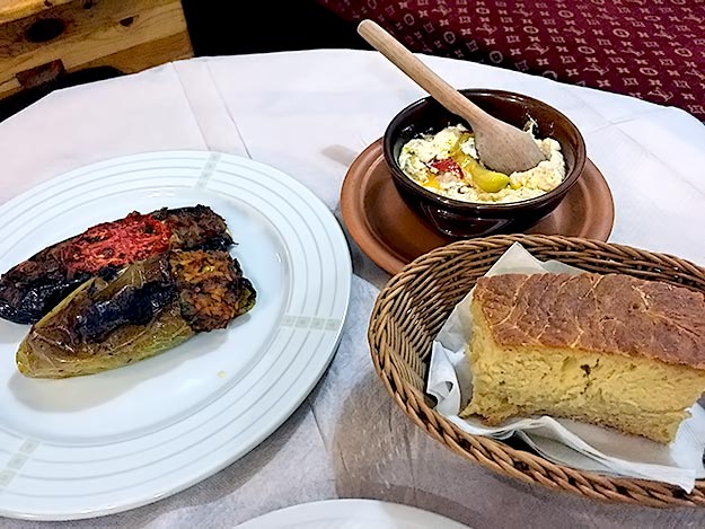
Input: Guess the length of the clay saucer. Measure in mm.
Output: 177 mm.
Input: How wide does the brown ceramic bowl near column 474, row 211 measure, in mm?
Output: 125 mm.
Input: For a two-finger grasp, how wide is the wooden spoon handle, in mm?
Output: 13 mm.
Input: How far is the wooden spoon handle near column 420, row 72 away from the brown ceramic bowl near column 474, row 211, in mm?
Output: 122 mm.
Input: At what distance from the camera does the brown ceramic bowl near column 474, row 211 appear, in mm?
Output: 672 mm.
